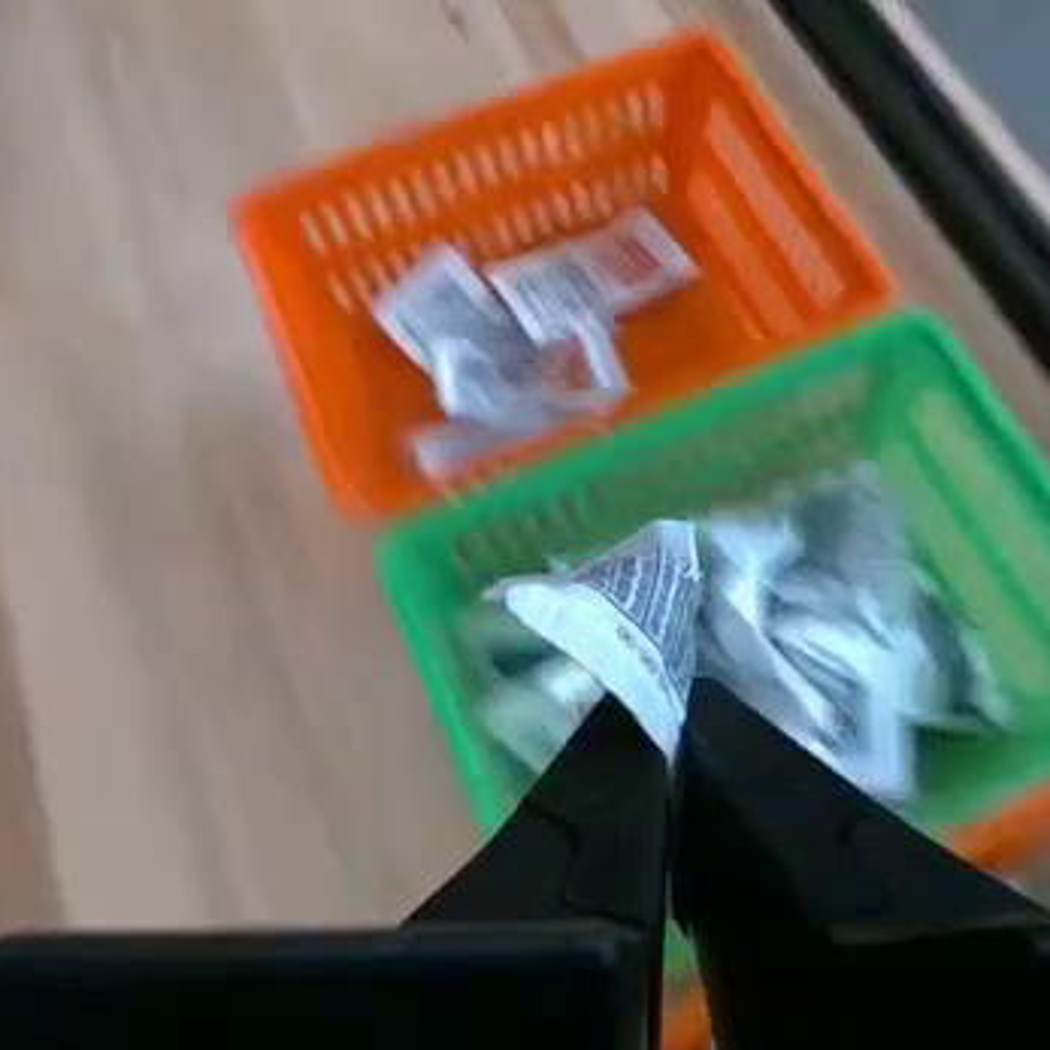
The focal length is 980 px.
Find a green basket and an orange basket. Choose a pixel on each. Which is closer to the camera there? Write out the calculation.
Green basket: pixel (879, 394), depth ≈ 26.3 cm
Orange basket: pixel (649, 131), depth ≈ 30.8 cm
Compare the depths: 26.3 < 30.8
Closer: green basket
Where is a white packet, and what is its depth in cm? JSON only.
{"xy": [609, 270], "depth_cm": 31.7}
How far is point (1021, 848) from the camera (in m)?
0.216
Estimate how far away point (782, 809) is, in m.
0.073
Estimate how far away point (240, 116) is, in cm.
36.2
